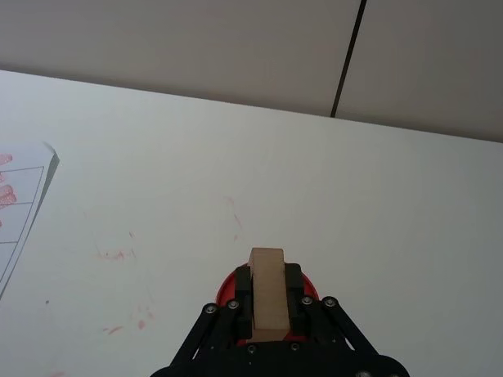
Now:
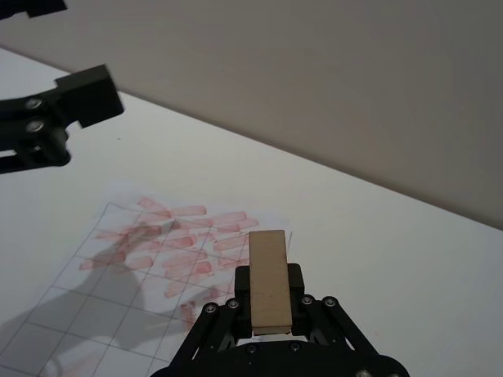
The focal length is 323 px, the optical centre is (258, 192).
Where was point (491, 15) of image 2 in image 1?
out of view
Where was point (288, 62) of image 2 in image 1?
out of view
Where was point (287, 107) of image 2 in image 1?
[28, 12]
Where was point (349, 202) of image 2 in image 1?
[131, 111]
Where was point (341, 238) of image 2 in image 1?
[118, 148]
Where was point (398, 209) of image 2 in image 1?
[185, 107]
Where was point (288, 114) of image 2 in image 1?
[35, 23]
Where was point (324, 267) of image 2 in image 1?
[95, 182]
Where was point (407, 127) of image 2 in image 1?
[157, 6]
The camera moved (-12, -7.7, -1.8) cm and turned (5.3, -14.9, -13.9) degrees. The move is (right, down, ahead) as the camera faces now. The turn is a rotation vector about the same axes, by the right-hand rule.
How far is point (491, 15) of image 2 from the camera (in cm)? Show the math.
Match in image 1: out of view, so can't triangulate
Estimated depth ≈ 22.4 cm
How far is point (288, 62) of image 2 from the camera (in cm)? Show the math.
Match in image 1: out of view, so can't triangulate
Estimated depth ≈ 33.6 cm
